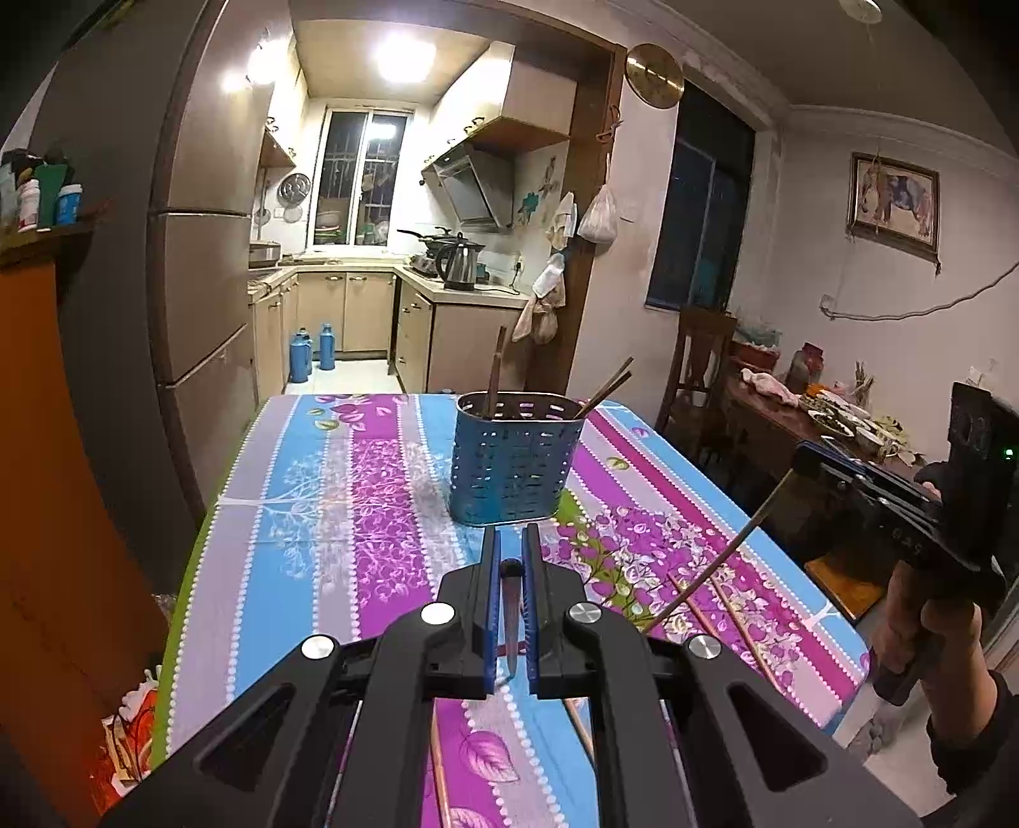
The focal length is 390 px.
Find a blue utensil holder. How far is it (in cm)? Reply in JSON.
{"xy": [511, 461], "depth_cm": 43.3}
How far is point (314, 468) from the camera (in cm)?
50.3
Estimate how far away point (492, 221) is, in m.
2.224
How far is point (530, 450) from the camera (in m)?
0.435
